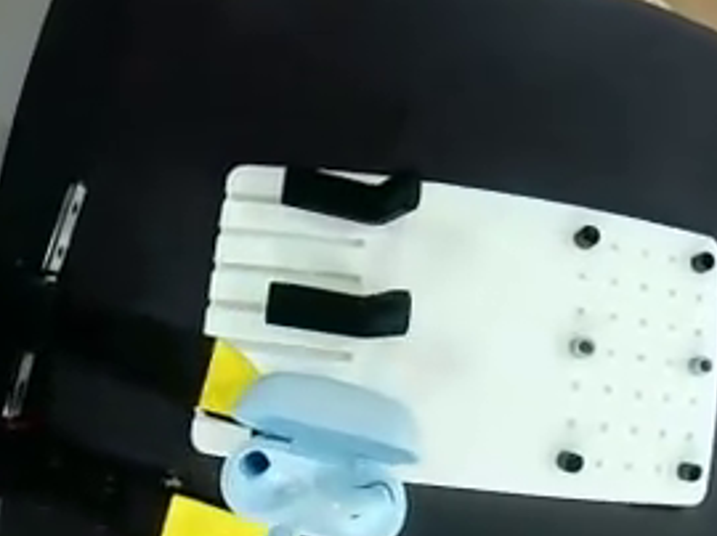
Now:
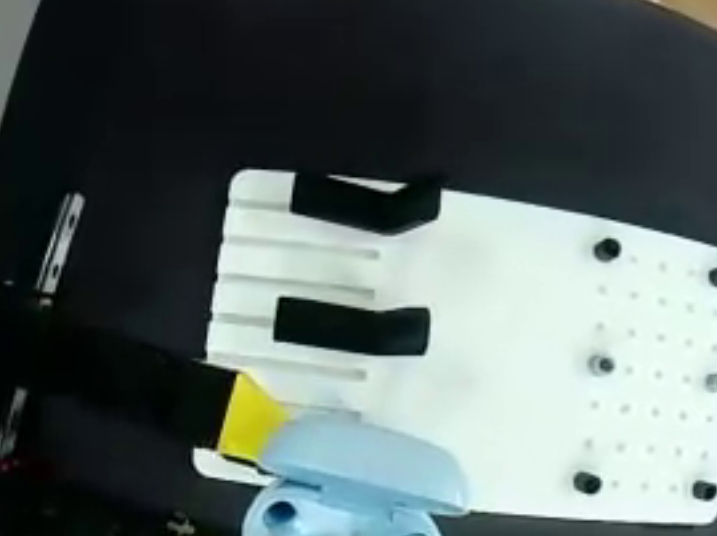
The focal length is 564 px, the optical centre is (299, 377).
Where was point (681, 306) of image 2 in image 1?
[662, 291]
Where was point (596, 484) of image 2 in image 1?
[578, 463]
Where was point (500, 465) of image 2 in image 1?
[481, 443]
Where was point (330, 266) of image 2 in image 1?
[319, 254]
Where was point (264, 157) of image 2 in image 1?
[257, 153]
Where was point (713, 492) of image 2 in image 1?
[698, 473]
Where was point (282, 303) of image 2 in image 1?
[274, 289]
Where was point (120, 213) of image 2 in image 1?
[124, 206]
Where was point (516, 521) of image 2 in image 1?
[498, 498]
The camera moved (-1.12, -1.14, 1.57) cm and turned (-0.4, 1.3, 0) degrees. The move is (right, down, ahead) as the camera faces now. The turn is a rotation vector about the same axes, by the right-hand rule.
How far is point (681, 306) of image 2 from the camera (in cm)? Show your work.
Same point in image 1: (662, 291)
Lens distortion: too large to triangulate
Depth by eye ≈ 25.7 cm
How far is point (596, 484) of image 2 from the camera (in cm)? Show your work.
Same point in image 1: (578, 463)
Lens distortion: too large to triangulate
Depth by eye ≈ 24.9 cm
